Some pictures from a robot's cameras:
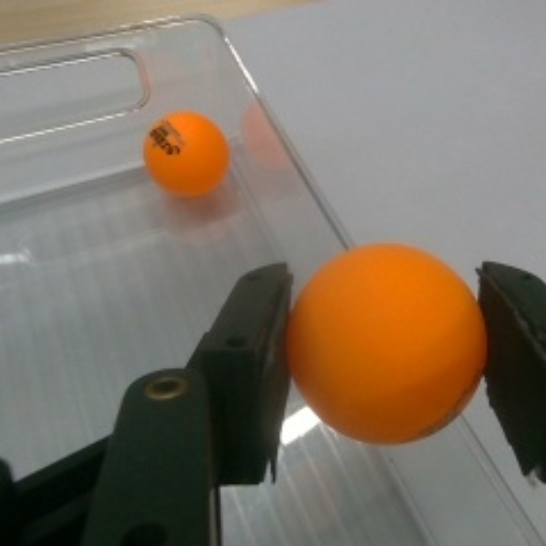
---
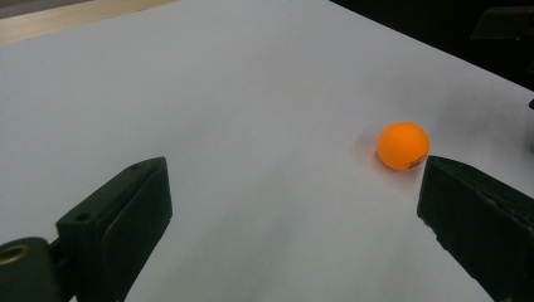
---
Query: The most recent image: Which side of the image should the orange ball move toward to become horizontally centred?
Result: left
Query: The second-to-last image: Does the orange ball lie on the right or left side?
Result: left
